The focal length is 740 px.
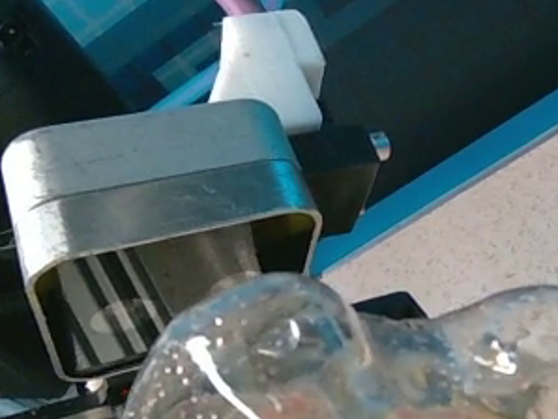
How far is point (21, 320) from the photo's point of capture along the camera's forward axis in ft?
0.787

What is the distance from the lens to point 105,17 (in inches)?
25.91

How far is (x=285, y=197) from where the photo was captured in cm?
11.9

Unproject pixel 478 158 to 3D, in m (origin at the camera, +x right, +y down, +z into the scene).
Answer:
(0.203, -0.053, 0.730)

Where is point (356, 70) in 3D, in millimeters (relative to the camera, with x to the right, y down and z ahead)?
(75, -133, 704)

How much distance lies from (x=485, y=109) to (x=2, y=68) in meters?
0.626

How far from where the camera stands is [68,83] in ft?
0.640

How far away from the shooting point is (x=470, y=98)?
2.396 ft

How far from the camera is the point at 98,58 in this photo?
67.8 centimetres

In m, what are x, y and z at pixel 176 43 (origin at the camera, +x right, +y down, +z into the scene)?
(-0.088, -0.146, 0.675)

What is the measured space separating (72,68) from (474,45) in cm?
57.1

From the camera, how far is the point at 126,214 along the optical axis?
11.8 centimetres

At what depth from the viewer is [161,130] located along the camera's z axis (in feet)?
0.407

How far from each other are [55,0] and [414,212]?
14.70 inches

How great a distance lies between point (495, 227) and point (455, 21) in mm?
201

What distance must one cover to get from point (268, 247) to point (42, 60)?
0.299 feet

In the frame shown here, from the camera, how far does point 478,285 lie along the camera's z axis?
0.604m
